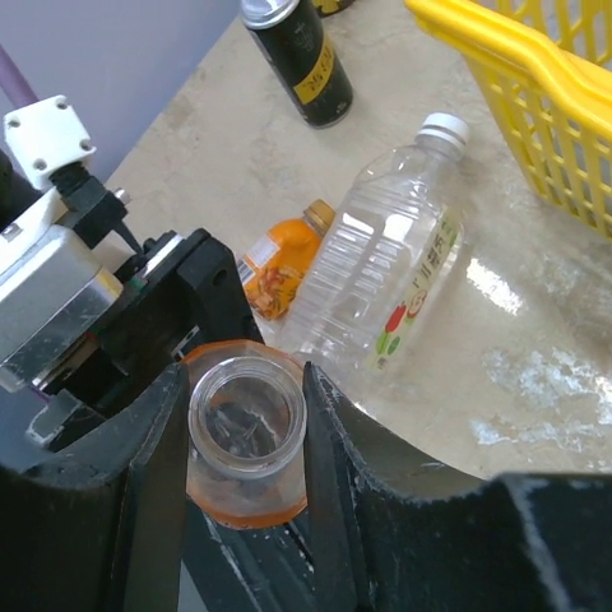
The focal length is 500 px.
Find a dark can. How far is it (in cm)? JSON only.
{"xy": [286, 28], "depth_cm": 40.0}
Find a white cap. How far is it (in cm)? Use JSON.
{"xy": [444, 126], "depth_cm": 38.9}
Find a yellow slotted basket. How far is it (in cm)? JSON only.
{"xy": [603, 171], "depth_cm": 25.2}
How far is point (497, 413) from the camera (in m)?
0.38
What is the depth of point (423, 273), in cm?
38.5
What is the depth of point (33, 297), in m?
0.13
